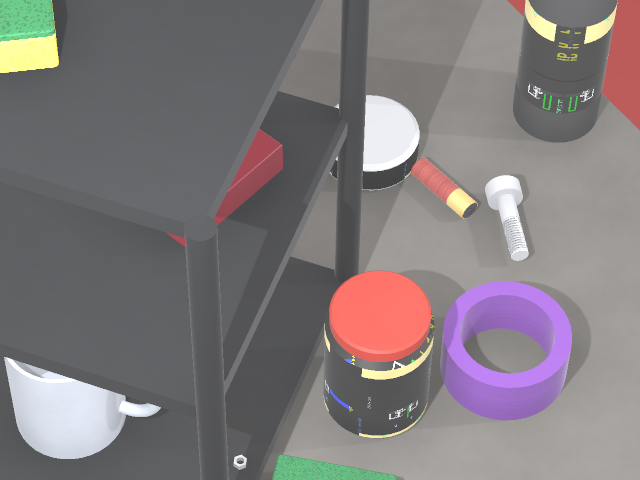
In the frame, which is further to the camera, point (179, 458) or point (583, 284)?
point (583, 284)

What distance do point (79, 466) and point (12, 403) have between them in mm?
81

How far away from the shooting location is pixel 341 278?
1819 mm

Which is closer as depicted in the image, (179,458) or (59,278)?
(59,278)

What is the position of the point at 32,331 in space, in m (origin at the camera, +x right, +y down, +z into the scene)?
(-0.201, 0.064, 1.539)

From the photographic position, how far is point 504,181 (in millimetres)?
1870

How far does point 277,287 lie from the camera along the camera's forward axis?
1.820m

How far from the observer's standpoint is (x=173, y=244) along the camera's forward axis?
1586 millimetres

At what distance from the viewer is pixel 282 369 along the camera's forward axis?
5.811 feet

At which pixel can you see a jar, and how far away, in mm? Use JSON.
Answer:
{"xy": [378, 354], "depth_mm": 1655}

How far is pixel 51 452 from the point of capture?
171.4cm

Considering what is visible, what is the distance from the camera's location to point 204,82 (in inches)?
55.27

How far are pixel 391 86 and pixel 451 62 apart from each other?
62mm

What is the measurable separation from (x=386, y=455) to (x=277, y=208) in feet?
0.824

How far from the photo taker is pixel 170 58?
4.645 feet

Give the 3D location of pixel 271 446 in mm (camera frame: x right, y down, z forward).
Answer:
(-38, 163, 1736)

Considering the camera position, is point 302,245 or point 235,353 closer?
point 235,353

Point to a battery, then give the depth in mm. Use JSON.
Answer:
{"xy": [444, 188], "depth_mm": 1882}

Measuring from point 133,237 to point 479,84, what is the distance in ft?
1.626
